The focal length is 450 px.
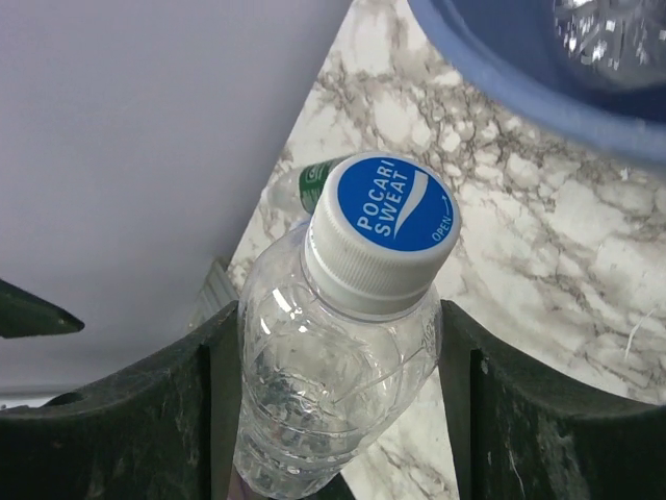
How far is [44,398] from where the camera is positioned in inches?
29.25

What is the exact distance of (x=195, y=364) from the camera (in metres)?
0.097

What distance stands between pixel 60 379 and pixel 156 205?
1.149 feet

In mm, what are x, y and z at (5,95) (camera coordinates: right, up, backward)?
(-379, 179, -547)

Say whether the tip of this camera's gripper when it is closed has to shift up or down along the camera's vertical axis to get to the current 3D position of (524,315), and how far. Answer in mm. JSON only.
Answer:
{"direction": "down", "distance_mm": 34}

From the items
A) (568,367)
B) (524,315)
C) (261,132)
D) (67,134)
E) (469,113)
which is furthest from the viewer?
(261,132)

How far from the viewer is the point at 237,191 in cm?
75.1

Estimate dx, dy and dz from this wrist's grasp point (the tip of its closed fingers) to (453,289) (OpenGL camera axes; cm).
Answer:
(11.1, -1.8, -27.1)

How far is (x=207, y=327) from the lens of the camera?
120 mm

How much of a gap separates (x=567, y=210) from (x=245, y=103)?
0.496 meters

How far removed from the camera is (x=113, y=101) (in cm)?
60.1

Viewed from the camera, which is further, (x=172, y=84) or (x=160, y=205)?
(x=160, y=205)

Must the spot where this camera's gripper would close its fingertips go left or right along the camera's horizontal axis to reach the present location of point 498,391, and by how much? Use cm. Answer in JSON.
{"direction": "right", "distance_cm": 2.7}

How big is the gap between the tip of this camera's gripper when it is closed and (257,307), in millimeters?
38

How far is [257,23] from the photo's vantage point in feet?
2.074

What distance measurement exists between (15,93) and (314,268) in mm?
611

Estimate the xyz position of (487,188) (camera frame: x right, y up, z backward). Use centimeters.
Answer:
(14.4, 5.7, -41.0)

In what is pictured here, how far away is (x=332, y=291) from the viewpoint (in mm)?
98

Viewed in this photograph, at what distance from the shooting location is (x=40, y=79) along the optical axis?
55.4cm

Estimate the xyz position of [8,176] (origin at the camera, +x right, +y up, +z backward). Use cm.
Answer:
(-40.6, 9.2, -59.1)

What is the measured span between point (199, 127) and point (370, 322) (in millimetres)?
633

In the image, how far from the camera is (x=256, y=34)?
0.640 meters

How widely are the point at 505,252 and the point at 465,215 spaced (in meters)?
0.058

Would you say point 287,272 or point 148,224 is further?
point 148,224

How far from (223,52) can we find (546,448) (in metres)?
0.670

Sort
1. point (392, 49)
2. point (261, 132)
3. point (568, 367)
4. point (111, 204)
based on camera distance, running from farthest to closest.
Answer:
point (261, 132)
point (111, 204)
point (392, 49)
point (568, 367)

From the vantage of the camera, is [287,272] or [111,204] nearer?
[287,272]
